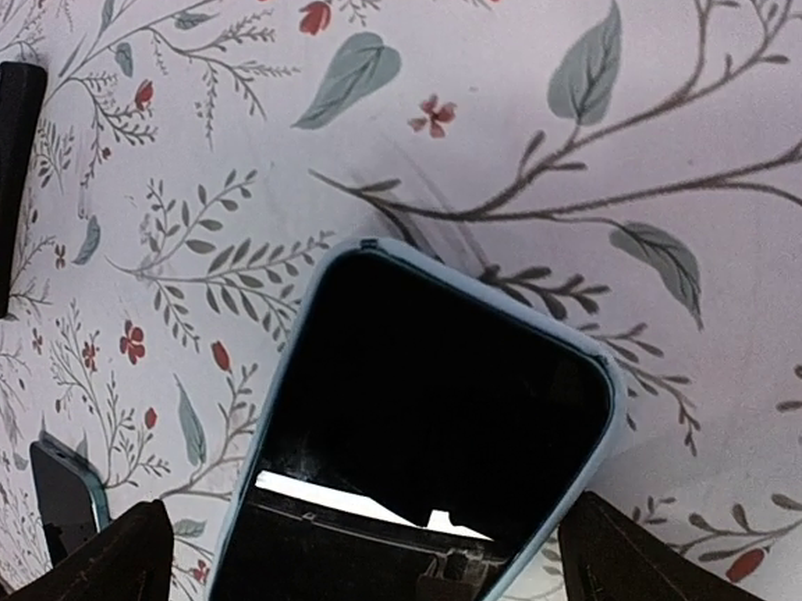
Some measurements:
Would telling the robot to swing its gripper leftward in the camera frame send it away from it or toward it, with respect to the dark phone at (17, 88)?
Answer: toward it
Turn this picture through a full turn: is the dark phone then on the right or left of it?
Answer: left
